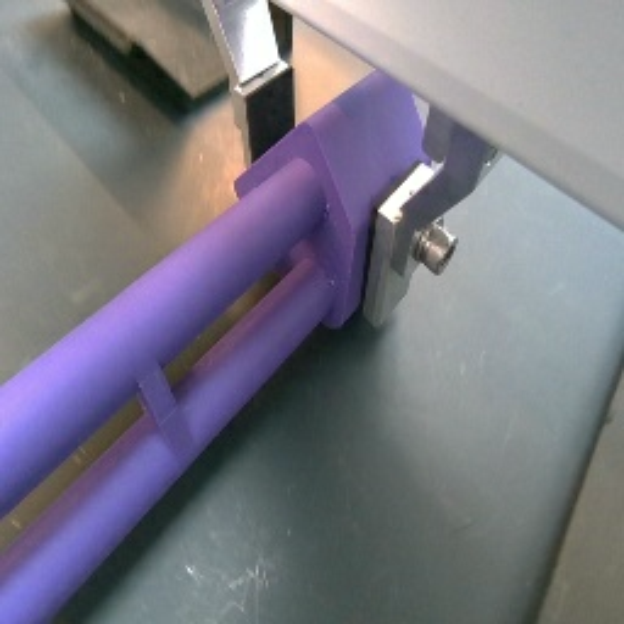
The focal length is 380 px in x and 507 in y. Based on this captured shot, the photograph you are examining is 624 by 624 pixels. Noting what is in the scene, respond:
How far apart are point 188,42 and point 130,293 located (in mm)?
169

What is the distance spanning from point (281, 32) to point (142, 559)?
0.713 feet

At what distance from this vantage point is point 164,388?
96 millimetres

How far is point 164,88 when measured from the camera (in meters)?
0.207

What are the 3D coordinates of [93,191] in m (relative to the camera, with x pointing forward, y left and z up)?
(0.168, 0.094, 0.040)

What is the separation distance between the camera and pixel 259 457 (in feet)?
0.395

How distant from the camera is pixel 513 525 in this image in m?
0.116

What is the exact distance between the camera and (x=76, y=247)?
153mm

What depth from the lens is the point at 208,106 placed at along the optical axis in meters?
0.203

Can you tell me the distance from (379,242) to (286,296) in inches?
1.30

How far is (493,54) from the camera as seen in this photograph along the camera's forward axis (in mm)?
62

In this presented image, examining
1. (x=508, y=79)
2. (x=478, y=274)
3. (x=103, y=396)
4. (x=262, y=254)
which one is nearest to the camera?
(x=508, y=79)

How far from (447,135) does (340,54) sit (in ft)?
0.544

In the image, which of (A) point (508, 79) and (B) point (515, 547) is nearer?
(A) point (508, 79)

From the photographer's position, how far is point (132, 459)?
10.1 centimetres

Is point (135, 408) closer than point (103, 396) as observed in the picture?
No

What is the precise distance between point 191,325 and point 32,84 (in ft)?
0.594

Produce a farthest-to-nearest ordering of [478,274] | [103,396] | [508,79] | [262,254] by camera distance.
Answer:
[478,274]
[262,254]
[103,396]
[508,79]

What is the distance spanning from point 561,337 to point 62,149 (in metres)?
0.230

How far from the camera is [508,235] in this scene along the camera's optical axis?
175 millimetres

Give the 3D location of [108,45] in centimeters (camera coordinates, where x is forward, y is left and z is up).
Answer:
(22.3, 11.6, 11.9)

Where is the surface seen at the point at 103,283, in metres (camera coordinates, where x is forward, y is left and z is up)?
(0.146, 0.078, 0.008)
